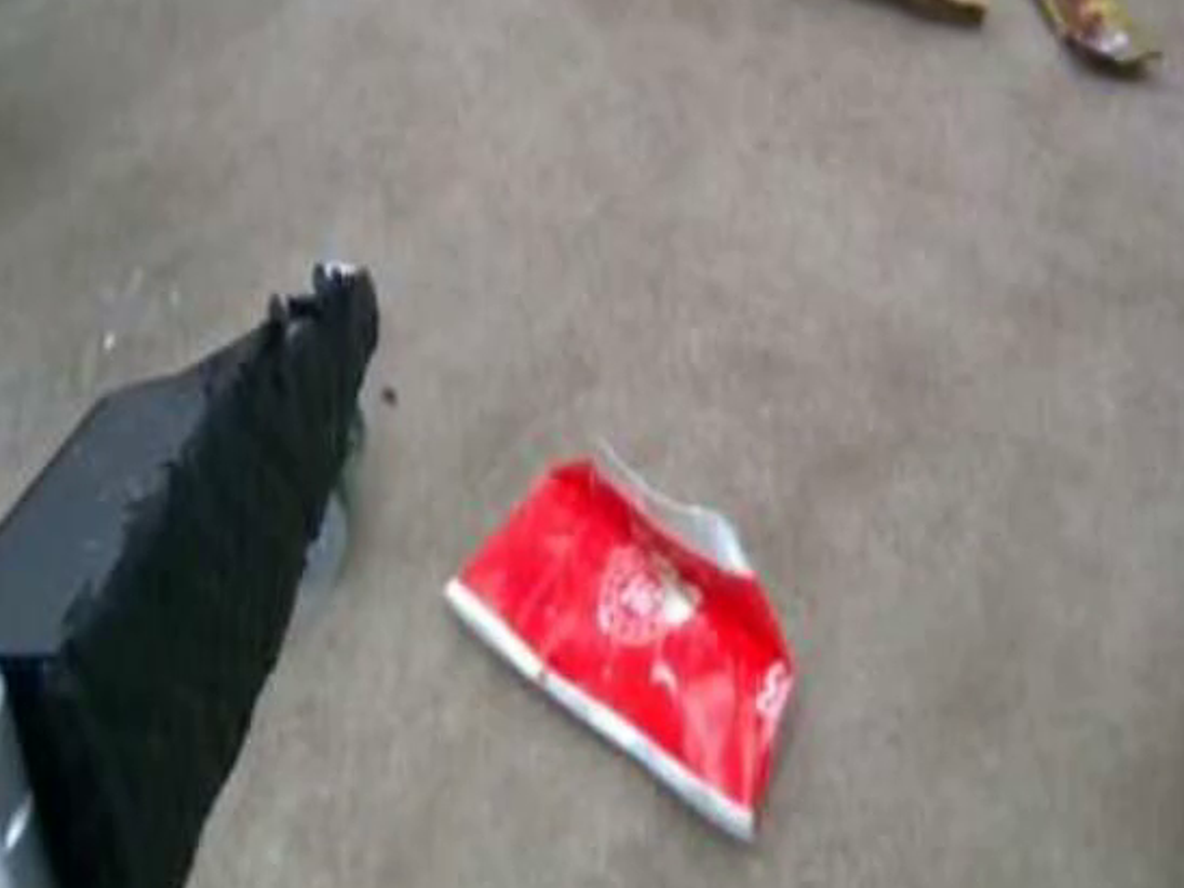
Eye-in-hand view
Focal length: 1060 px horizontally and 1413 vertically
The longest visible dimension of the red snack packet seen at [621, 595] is 15.0 cm.
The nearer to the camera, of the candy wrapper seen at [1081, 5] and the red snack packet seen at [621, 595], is the red snack packet.
